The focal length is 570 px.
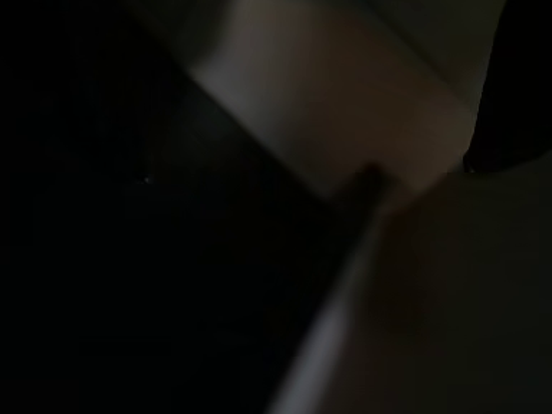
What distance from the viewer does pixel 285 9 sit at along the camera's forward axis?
2.756 feet

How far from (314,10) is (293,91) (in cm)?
11.6

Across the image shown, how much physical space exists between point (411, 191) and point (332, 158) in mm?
132

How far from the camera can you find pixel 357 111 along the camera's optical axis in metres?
0.860

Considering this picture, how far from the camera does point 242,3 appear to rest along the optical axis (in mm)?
849

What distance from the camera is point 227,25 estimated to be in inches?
33.98

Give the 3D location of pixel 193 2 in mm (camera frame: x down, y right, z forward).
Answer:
(-299, -121, 852)

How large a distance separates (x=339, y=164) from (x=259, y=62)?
7.71 inches

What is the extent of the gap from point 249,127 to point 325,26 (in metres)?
0.191

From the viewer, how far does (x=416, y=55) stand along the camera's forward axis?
2.702ft

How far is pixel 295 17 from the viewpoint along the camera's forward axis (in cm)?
84.1

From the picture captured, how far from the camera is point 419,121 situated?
83.9 cm

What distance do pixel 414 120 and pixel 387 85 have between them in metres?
0.064

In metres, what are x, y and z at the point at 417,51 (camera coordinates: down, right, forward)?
(-0.217, 0.198, 0.815)

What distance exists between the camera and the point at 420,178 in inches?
33.77

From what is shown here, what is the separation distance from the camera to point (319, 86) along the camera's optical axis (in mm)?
863

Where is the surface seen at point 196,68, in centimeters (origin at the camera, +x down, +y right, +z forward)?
(-21.1, -12.2, 88.5)

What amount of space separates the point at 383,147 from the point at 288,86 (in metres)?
0.169
